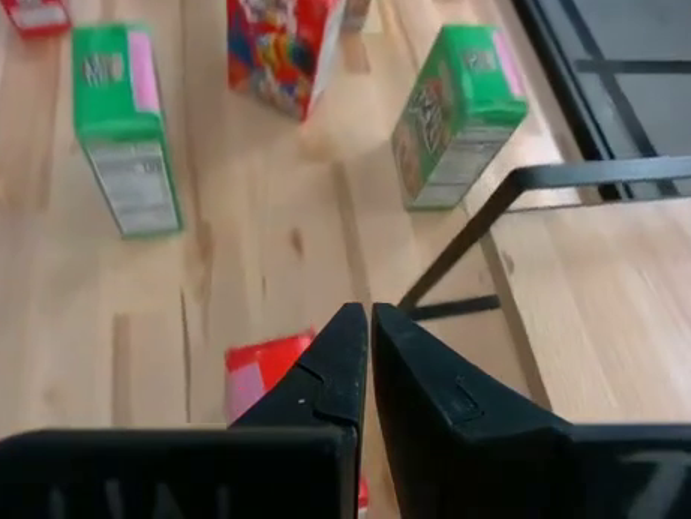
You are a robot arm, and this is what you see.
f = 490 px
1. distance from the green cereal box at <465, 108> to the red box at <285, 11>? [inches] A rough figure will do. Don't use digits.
Five inches
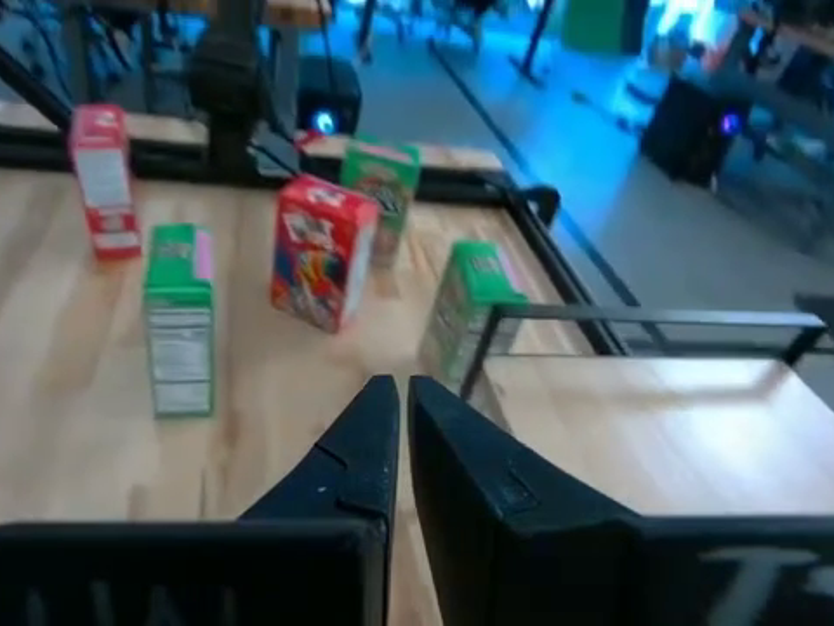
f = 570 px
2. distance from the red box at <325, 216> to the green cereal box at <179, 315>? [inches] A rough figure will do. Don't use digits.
Six inches
